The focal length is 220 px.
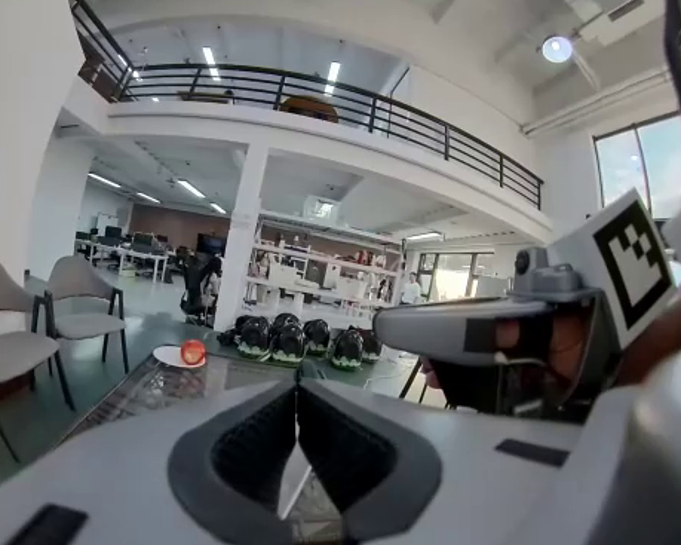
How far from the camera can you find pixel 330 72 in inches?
163.47

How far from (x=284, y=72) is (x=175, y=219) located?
4.471m

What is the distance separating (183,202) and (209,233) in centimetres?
115.5

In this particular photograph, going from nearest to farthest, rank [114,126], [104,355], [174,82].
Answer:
[104,355] < [114,126] < [174,82]

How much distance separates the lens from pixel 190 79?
89.76 inches

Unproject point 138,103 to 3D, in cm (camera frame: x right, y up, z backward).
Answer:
(-252.7, 229.5, -176.2)

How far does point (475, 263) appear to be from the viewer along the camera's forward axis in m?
5.687

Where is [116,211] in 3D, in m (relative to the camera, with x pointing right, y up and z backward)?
(-5.858, 1.668, -4.026)

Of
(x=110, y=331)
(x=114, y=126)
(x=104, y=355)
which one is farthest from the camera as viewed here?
(x=114, y=126)

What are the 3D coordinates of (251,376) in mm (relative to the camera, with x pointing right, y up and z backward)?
(-278, -342, -650)

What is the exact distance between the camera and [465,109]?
336.1cm

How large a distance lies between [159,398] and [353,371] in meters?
2.164

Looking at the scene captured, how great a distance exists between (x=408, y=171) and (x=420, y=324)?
316.3 centimetres

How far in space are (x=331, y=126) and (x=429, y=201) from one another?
7.563 ft

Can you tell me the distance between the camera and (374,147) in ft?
8.602

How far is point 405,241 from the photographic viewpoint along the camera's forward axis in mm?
2941

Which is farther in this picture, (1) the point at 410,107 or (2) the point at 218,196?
(2) the point at 218,196

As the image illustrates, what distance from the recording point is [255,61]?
12.804ft

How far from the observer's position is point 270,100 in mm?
2694

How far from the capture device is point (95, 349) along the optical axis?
1121mm

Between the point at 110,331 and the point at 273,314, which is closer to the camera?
the point at 110,331

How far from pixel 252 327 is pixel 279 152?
6.746ft
